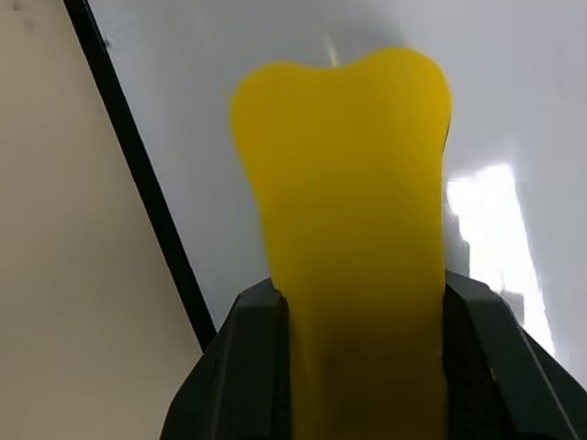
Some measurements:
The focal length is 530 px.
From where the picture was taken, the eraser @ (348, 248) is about 8.0 cm away.
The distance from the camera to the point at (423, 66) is 7.9 cm.
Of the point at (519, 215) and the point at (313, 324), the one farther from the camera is the point at (519, 215).
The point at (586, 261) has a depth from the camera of 10.2 cm.
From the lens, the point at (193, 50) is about 10.1 cm away.
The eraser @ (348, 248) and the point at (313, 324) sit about 1.3 cm from each other.
